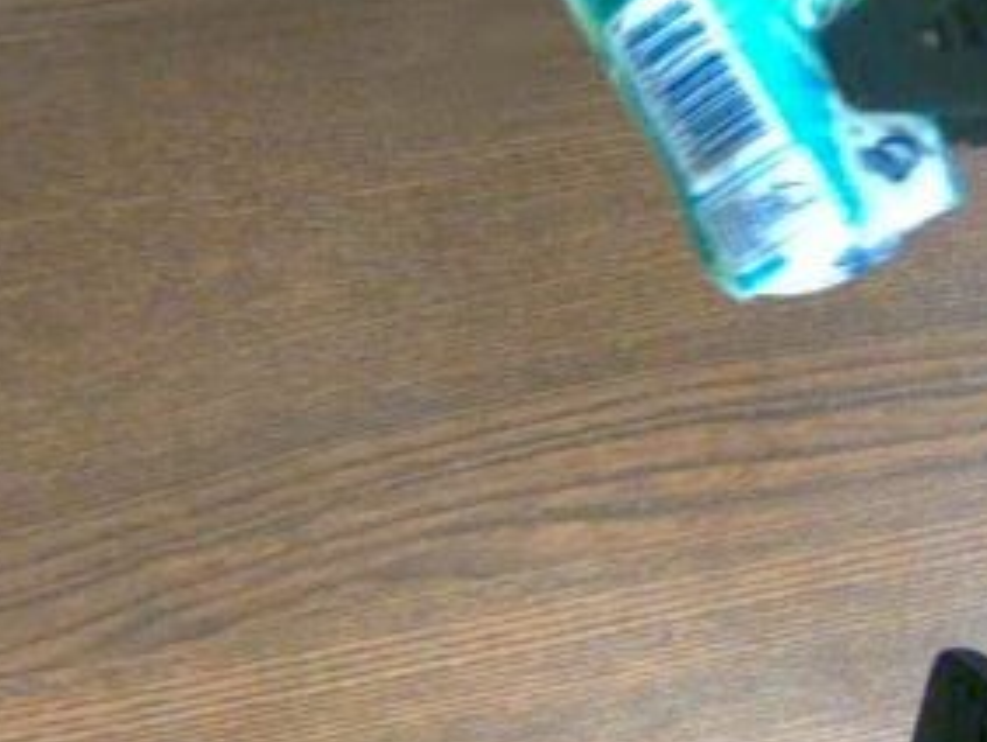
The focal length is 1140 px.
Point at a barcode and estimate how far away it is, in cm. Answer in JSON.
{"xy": [670, 40], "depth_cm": 19.4}
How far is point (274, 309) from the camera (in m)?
0.31
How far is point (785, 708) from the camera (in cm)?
29.5
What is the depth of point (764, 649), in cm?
29.8
